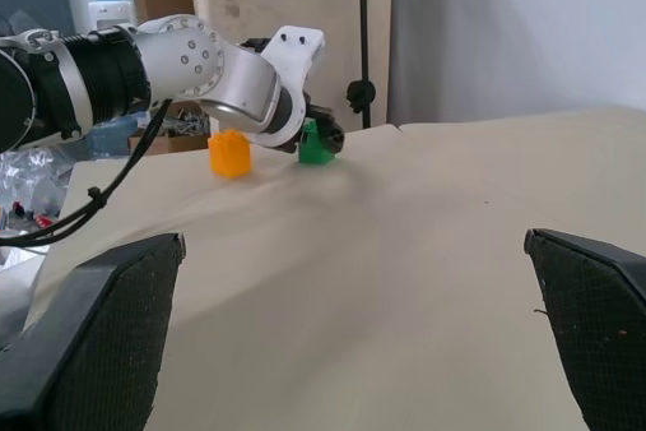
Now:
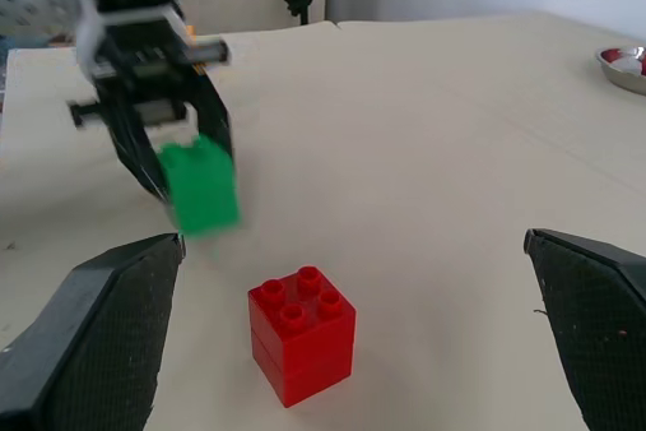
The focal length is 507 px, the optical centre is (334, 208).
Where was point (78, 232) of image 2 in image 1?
hidden
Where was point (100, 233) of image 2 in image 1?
hidden
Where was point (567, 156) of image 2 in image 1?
out of view
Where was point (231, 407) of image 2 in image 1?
out of view
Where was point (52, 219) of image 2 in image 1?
hidden
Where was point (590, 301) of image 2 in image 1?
on the gripper
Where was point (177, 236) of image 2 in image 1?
on the gripper
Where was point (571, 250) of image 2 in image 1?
on the gripper
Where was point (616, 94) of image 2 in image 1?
out of view
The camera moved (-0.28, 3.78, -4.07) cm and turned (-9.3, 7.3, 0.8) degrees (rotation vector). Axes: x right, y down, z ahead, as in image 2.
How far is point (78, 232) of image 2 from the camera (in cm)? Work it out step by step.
Match in image 1: hidden, so can't triangulate
Depth ~ 30.0 cm
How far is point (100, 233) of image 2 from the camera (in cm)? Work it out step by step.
Match in image 1: hidden, so can't triangulate
Depth ~ 29.7 cm
